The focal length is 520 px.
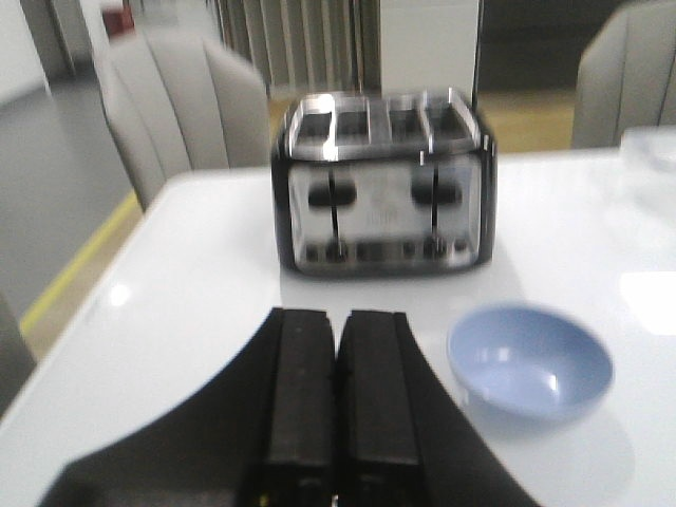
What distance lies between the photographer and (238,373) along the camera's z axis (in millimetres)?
89

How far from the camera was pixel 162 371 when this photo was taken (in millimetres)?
536

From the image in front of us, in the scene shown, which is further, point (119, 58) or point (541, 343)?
point (119, 58)

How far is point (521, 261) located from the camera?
660 millimetres

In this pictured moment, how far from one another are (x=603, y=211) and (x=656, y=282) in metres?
0.173

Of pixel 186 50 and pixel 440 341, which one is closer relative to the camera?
pixel 440 341

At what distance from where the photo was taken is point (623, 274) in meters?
0.625

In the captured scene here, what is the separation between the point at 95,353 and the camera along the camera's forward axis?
565mm

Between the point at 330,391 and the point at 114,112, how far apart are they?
55.57 inches

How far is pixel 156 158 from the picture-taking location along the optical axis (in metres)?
1.454

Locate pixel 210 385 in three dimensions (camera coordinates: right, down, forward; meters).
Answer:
(-0.021, 0.025, 0.086)

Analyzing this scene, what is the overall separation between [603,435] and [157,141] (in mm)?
1333

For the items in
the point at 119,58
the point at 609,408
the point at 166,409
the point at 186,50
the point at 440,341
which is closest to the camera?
the point at 609,408

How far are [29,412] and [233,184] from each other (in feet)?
1.663

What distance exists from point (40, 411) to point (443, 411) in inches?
21.12

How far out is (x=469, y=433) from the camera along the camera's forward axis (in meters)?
0.079

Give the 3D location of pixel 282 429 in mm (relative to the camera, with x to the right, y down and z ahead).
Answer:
(-8, 30, 77)

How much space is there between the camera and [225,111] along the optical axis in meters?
1.609

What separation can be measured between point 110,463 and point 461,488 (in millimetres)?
45

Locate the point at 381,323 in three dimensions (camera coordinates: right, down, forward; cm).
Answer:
(0.9, 2.0, 10.8)

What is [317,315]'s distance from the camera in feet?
0.363

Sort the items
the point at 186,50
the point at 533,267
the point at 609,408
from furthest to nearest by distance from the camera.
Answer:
1. the point at 186,50
2. the point at 533,267
3. the point at 609,408

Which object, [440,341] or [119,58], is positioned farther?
[119,58]
